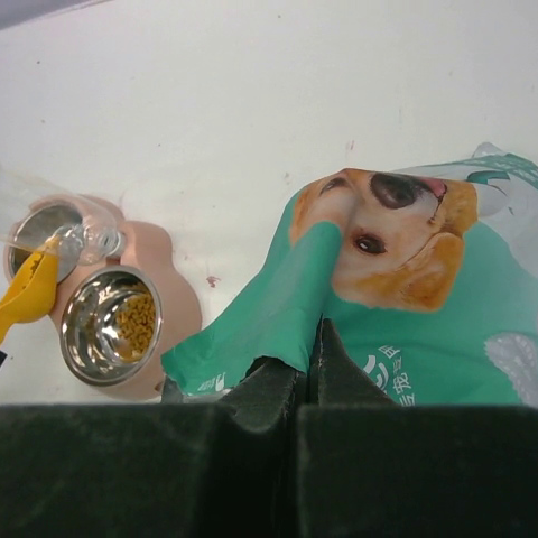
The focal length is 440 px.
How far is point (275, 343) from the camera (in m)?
0.114
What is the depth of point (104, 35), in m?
0.673
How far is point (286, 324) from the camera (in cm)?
12.0
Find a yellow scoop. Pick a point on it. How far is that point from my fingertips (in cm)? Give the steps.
Where the fingertips would meet: pixel (315, 329), depth ≈ 14.9 cm
Yellow scoop: pixel (28, 302), depth ≈ 46.9 cm
Forward = object depth - fingertip depth = 46.9 - 14.9 = 32.0 cm
Right of the fingertips ≈ -32.3 cm
Down from the fingertips ≈ 1.3 cm
Straight-line distance = √(forward² + right² + down²) = √(32.0² + (-32.3)² + 1.3²) = 45.5 cm
